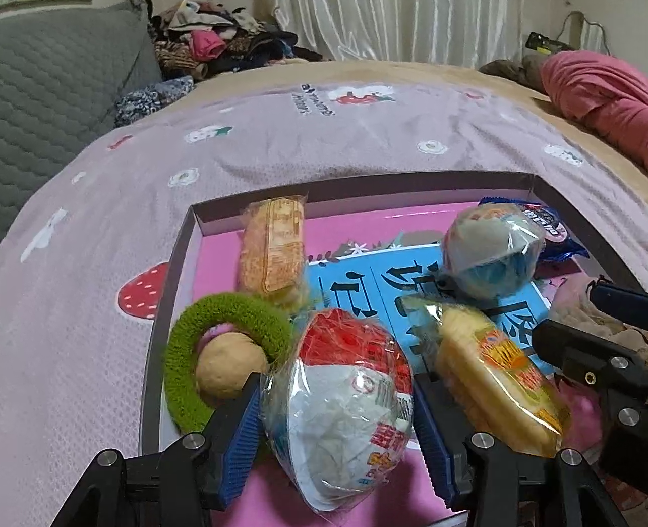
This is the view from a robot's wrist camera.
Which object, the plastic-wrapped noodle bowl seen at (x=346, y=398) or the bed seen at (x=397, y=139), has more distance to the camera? The bed
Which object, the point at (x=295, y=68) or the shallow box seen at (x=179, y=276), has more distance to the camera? The point at (x=295, y=68)
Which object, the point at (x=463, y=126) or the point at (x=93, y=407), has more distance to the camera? The point at (x=463, y=126)
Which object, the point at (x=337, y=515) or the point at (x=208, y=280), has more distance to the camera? The point at (x=208, y=280)
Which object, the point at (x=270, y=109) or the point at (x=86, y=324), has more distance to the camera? The point at (x=270, y=109)
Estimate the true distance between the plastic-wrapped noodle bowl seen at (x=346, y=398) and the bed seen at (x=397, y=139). Roughly 322 mm
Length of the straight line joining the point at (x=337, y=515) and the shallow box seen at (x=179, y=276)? Roughly 157 mm
